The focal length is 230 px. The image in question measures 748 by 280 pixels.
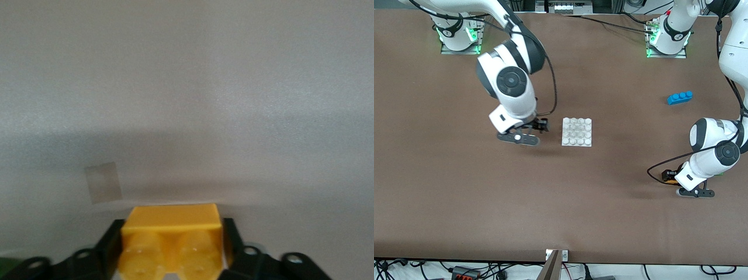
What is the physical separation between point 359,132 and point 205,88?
0.125m

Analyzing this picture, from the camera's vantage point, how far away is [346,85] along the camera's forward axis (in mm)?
171

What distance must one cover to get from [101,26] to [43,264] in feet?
0.504

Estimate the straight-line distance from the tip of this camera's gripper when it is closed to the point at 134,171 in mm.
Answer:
51

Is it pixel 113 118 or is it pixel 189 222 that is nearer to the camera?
pixel 189 222

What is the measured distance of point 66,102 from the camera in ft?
0.550

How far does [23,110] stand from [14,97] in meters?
0.011

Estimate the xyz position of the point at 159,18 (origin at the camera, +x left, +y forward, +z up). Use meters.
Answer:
(0.021, 0.165, 0.091)

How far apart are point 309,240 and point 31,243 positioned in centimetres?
22.0

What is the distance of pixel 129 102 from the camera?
0.554 feet

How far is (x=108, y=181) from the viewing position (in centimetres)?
17.3

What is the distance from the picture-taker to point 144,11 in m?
0.164

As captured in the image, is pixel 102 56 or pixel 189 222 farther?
pixel 102 56

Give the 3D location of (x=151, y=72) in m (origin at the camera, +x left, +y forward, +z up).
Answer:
(0.028, 0.167, 0.052)

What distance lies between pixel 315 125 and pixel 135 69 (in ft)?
0.471

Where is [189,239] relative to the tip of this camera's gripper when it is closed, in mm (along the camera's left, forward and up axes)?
(-11, -34, 6)

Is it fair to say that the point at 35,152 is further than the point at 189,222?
Yes

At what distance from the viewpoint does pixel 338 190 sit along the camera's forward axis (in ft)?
0.583

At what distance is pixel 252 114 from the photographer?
17.1 cm

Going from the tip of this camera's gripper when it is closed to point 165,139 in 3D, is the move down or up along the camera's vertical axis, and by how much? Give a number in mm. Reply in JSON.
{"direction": "up", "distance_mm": 65}

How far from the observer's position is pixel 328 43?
0.169 meters

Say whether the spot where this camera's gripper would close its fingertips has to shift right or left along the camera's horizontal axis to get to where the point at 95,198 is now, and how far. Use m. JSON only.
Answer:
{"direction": "left", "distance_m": 0.062}

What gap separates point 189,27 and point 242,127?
84 millimetres

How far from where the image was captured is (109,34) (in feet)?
0.541

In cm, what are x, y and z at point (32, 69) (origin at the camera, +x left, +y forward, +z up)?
(11.5, 16.5, 5.4)
